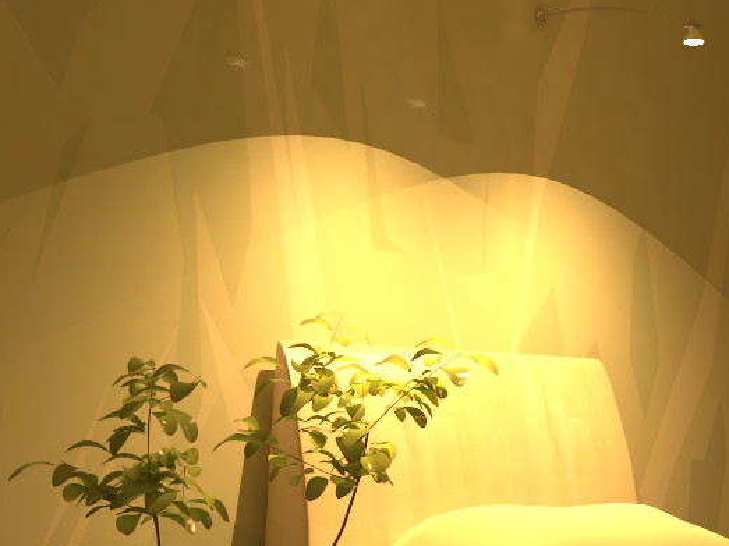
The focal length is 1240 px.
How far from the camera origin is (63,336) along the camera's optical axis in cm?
243

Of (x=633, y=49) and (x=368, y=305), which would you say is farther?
(x=633, y=49)

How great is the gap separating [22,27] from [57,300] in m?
0.53

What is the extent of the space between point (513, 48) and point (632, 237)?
0.66 metres

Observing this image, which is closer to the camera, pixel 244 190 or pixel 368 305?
pixel 244 190

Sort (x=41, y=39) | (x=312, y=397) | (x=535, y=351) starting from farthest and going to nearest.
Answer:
1. (x=535, y=351)
2. (x=41, y=39)
3. (x=312, y=397)

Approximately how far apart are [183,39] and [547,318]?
1.23 meters

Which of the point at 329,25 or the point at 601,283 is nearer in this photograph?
the point at 329,25

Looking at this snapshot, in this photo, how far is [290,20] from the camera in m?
2.78

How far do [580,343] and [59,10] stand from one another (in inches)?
64.2

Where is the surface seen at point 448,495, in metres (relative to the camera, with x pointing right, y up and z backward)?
(0.19, -0.50, -2.77)

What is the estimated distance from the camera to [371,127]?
2.91m

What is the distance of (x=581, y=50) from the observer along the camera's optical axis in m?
3.36

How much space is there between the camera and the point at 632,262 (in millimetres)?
3454

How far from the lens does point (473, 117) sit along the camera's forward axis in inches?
122

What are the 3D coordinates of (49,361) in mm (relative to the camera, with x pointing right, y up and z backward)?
(-607, -170, -2409)

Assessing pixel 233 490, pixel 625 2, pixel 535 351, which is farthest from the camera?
pixel 625 2

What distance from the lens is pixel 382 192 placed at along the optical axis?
9.58 ft

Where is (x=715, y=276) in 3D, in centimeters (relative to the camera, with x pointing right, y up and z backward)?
(106, -1, -368)

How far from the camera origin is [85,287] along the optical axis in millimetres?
2459

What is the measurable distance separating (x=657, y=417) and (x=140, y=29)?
1.84 m

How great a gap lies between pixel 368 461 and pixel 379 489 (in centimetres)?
43

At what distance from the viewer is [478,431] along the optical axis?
9.48 feet
